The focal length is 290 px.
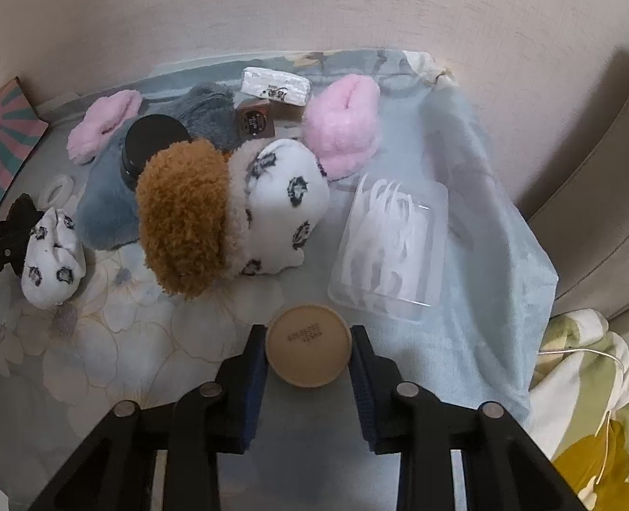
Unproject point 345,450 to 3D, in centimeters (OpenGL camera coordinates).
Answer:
(1.4, -8.5, -10.6)

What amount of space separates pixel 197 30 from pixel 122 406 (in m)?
0.256

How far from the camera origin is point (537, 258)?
0.107 meters

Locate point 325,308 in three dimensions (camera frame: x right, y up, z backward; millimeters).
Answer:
(4, -20, -111)

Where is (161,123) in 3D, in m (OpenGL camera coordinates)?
(-0.072, 0.063, -0.115)

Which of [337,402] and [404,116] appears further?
[404,116]

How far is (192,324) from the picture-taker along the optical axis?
0.427ft

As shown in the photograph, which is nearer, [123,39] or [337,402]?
[337,402]

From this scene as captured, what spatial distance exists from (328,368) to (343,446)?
42 millimetres

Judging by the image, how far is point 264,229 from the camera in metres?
0.118

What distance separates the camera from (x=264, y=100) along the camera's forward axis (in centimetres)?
14.8

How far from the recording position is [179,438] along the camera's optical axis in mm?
55

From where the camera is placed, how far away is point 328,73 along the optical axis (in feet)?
0.657

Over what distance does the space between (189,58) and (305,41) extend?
0.102 meters

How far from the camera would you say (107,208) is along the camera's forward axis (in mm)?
125

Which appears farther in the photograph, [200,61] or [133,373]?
[200,61]

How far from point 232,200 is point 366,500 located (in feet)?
0.462

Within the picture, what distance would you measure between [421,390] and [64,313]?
0.192 meters

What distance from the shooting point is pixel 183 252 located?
3.56 inches

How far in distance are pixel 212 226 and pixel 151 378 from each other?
86 mm

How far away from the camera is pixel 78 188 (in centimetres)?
17.4
